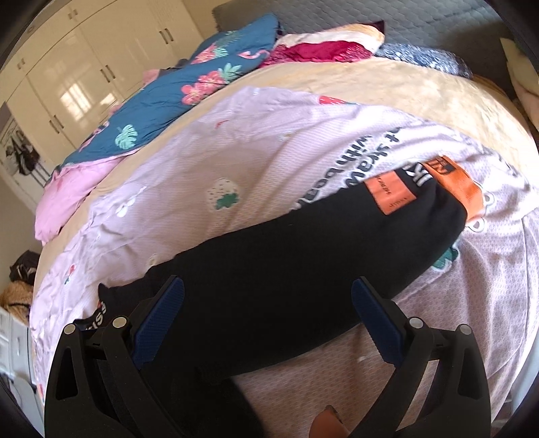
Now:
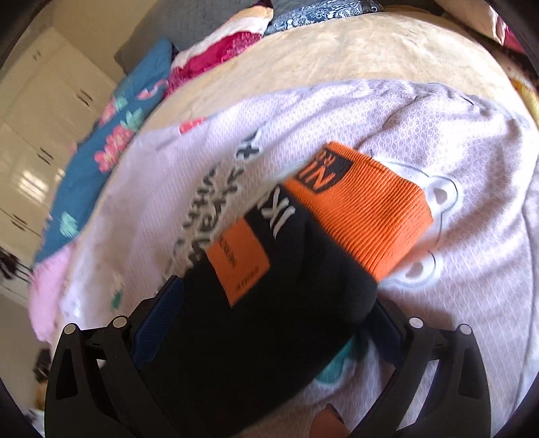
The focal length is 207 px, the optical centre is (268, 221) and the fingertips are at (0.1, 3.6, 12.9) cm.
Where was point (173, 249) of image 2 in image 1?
[325, 173]
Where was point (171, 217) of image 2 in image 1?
[322, 153]
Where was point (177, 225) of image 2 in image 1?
[328, 160]
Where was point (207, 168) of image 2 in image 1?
[359, 135]
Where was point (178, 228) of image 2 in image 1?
[330, 162]
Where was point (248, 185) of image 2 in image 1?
[393, 157]
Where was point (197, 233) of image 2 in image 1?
[356, 169]
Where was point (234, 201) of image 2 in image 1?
[384, 161]
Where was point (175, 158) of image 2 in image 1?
[321, 117]
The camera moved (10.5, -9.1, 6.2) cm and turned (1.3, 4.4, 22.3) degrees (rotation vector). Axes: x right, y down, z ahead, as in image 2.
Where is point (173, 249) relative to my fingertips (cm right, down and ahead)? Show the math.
In image 1: (325, 173)
Lens distortion: too large to triangulate
Depth by eye ≈ 16.2 cm
Right of the camera ≈ -8.0 cm
Down from the camera ≈ 2.4 cm
From the fingertips = (right, down, depth) − fingertips = (-8.0, 2.4, 16.2) − (0.1, 3.6, 12.9) = (-8.1, -1.2, 3.3) cm
Between the fingers? no
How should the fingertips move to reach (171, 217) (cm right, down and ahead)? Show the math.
In image 1: (322, 153)
Lens distortion: too large to triangulate
Depth by eye ≈ 18.1 cm
Right of the camera ≈ -9.1 cm
Down from the camera ≈ -0.4 cm
From the fingertips = (right, down, depth) − fingertips = (-9.1, -0.4, 18.1) − (0.1, 3.6, 12.9) = (-9.2, -4.0, 5.2) cm
Between the fingers? no
